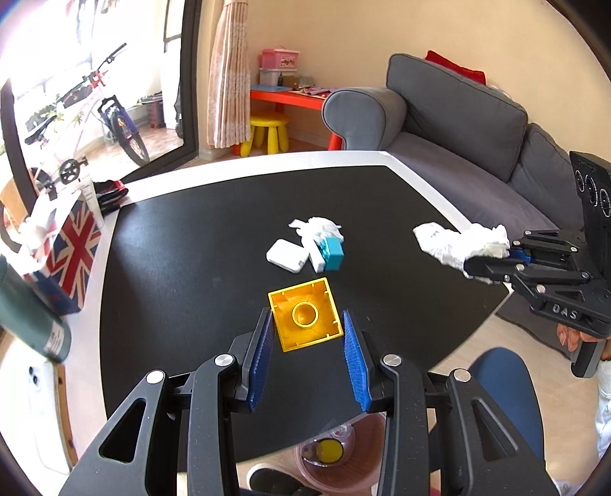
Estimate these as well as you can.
distance the pinkish bin at x=336, y=458 to the teal brick at x=331, y=254 ... 55.2 cm.
the grey sofa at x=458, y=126 distance from the yellow toy brick at x=304, y=315 ... 123.1 cm.
the white flat box width estimate ... 5.1 cm.
depth of the teal brick at x=331, y=254 ... 28.7 cm.
